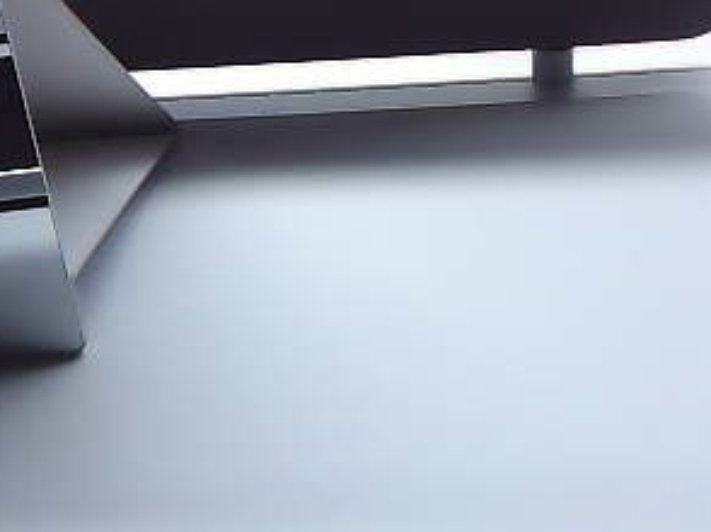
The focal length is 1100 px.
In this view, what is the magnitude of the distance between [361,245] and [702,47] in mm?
291

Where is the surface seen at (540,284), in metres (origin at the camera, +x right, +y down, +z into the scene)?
(0.075, 0.007, 0.447)

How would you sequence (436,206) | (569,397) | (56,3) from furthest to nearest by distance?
(436,206) → (56,3) → (569,397)

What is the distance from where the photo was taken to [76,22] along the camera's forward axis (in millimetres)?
459

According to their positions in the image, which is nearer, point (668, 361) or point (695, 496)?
point (695, 496)

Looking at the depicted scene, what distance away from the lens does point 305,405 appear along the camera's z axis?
1.284 feet

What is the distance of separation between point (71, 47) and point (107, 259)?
9.7 centimetres

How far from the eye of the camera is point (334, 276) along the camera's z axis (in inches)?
18.30

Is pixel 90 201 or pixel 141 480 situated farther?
pixel 90 201

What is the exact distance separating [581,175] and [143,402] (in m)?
0.243

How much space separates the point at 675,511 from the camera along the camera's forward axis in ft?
1.085

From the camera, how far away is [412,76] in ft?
2.172

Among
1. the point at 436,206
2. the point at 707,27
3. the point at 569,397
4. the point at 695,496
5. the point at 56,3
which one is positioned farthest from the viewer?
the point at 707,27

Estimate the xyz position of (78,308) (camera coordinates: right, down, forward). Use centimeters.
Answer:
(-10.7, 1.6, 42.5)

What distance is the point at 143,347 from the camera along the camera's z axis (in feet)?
1.415

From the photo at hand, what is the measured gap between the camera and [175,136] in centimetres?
61.5

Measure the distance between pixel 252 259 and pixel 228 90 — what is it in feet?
0.714

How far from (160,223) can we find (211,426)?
0.533 ft

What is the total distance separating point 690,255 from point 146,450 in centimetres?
23.3

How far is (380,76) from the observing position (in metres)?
0.668

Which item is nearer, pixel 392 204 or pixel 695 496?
pixel 695 496

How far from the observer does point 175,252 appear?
497 mm

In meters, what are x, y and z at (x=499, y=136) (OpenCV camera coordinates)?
(0.076, -0.068, 0.576)
